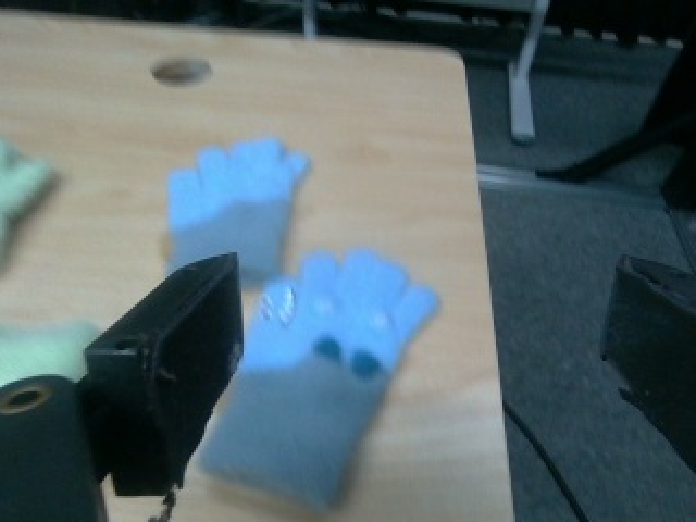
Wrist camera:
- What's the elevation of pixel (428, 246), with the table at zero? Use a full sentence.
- Pixel (428, 246) is 0.000 m above the table.
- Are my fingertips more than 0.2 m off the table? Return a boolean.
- false
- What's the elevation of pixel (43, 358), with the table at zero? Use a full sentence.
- Pixel (43, 358) is 0.029 m above the table.
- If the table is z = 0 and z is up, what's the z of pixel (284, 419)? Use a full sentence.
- Pixel (284, 419) is 0.017 m above the table.
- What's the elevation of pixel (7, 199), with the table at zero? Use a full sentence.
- Measured up from the table, pixel (7, 199) is at 0.019 m.
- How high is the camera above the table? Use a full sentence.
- The camera is 0.206 m above the table.
